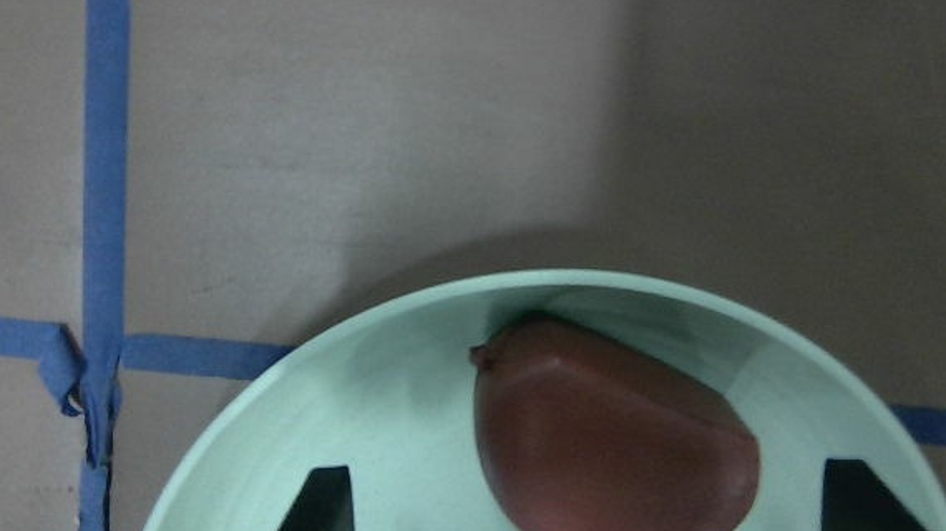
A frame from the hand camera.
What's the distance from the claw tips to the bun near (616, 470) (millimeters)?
About 11 millimeters
